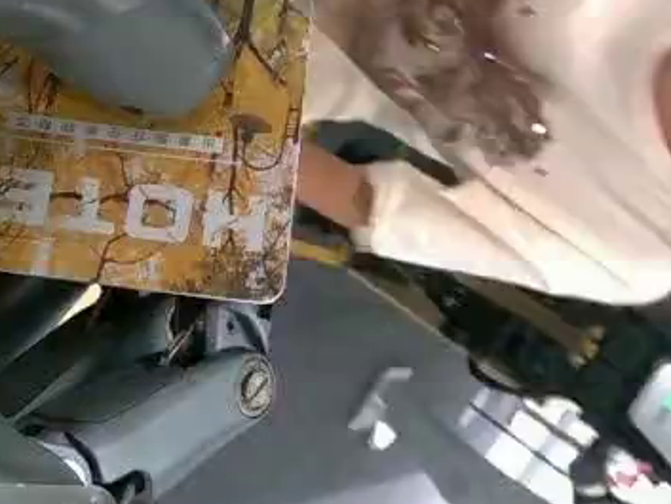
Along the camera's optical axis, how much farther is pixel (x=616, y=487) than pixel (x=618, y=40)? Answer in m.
1.04
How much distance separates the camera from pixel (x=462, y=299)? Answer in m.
2.04
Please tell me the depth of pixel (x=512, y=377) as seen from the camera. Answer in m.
1.93
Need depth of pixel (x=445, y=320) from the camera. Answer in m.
2.05
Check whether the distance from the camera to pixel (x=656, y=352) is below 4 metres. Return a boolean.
True
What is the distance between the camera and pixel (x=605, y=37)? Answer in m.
0.86
